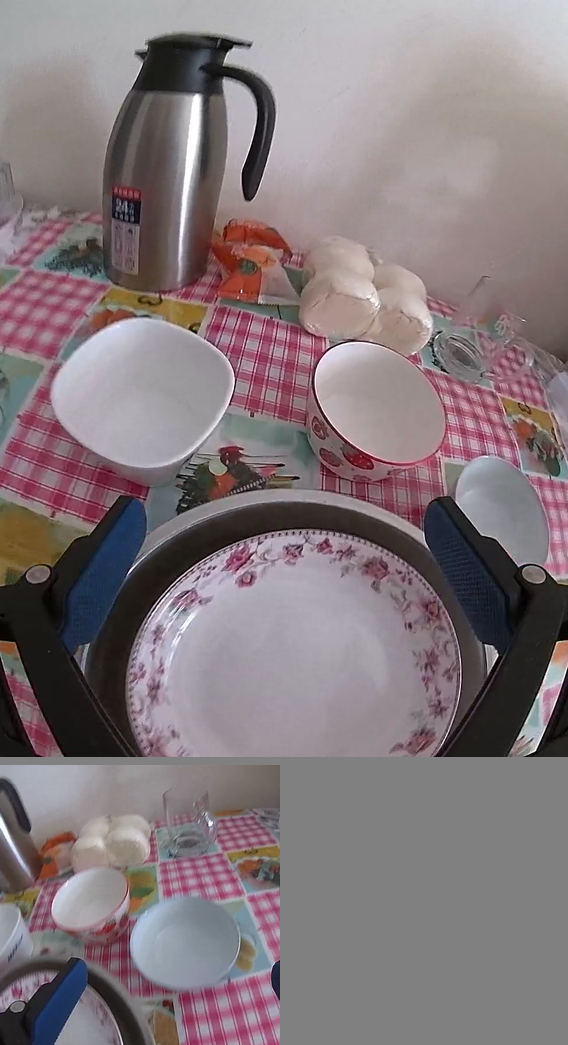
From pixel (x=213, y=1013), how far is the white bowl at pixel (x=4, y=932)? 35.2 cm.
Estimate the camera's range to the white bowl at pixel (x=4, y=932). 34.1 cm.
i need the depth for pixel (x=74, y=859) 38.5 cm.
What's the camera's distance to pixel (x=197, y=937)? 24.6 cm.
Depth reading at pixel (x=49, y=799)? 50.4 cm.
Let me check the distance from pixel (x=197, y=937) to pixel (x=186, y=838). 20.4 cm.
